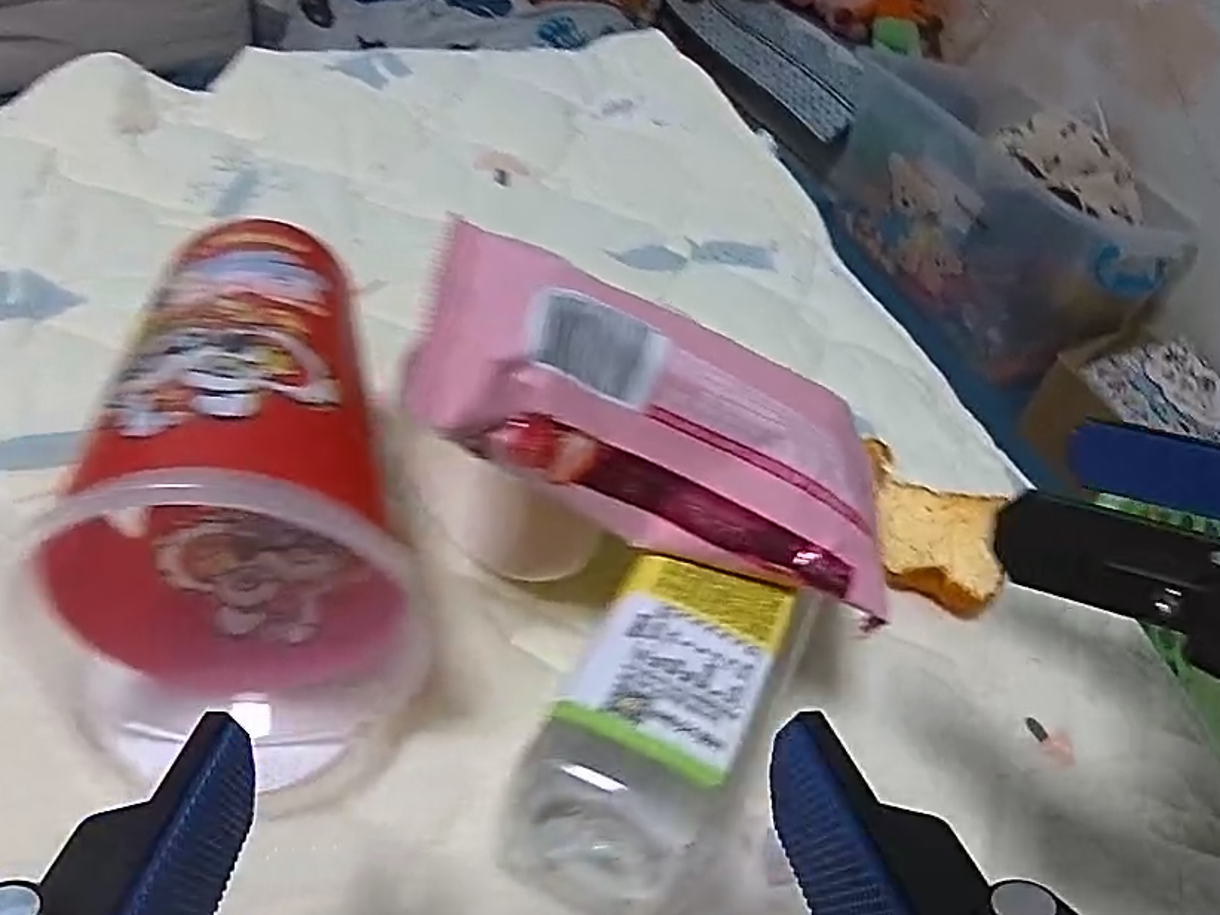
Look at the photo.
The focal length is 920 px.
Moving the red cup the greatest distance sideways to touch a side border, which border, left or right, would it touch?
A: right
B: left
A

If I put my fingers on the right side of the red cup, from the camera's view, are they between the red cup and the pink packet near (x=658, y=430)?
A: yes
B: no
A

